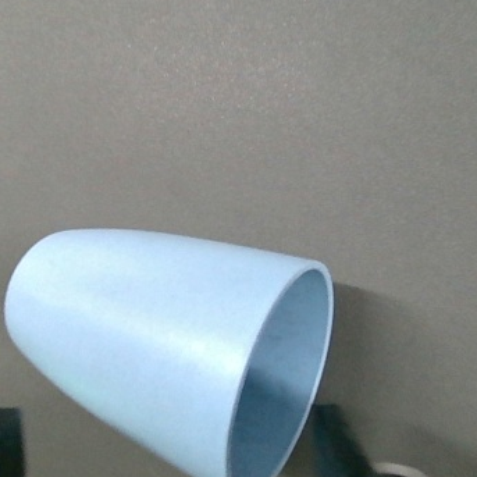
Question: Tell me the distance from the camera to the cup located at (171, 360).
(A) 20.8 cm
(B) 14.5 cm
(C) 10.1 cm
(D) 29.8 cm
Answer: B

Question: Determine the left-right offset of the cup located at (171, 360) from the fingertips.
Answer: Right 0.2 cm

